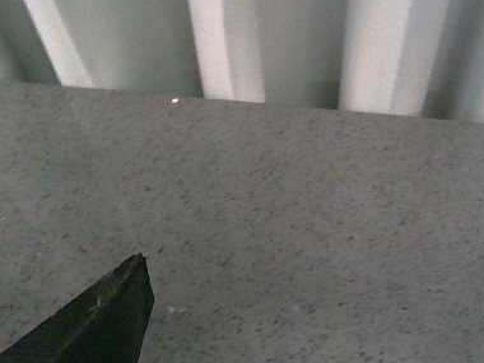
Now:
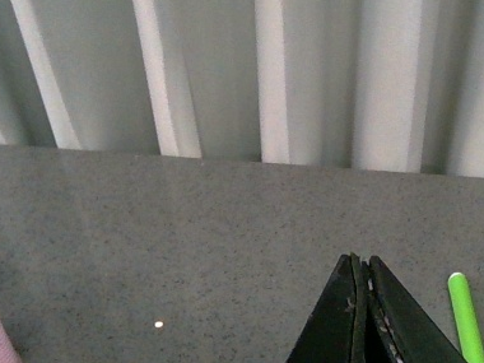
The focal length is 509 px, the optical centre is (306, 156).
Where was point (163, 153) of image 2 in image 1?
[209, 96]
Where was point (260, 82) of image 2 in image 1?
[363, 2]
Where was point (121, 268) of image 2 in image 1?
[191, 298]
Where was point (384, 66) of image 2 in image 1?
out of view
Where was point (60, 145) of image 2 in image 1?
[64, 82]
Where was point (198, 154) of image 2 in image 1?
[259, 96]
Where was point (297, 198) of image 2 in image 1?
[411, 171]
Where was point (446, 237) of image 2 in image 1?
out of view
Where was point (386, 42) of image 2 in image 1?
out of view
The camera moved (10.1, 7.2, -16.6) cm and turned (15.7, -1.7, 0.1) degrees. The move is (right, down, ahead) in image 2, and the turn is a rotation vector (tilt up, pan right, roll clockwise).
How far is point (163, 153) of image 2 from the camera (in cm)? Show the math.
Match in image 1: (209, 96)
Lens distortion: small
Without the rotation = (209, 96) rotated by (-15.7, 1.7, -0.1) degrees = (224, 237)
Parallax in y = 237 - 153 = 84 px
Pixels from centre = 237 - 156 = 81 px
Depth = (focal length * move down - pixels from centre * move ahead) / parallax = (509 * 7.2 - 81 * (-16.6)) / 84 = (3664.8 - (-1344.6)) / 84 = 5009.4 / 84 = 59.6 cm
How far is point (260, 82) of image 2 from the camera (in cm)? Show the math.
Match in image 1: (363, 2)
Lens distortion: small
Without the rotation = (363, 2) rotated by (-15.7, 1.7, -0.1) degrees = (376, 146)
Parallax in x = 376 - 260 = 116 px
Pixels from centre = 376 - 306 = 70 px
Depth = (focal length * move right - pixels from centre * move ahead) / parallax = (509 * 10.1 - 70 * (-16.6)) / 116 = (5140.9 - (-1162)) / 116 = 6302.9 / 116 = 54.3 cm
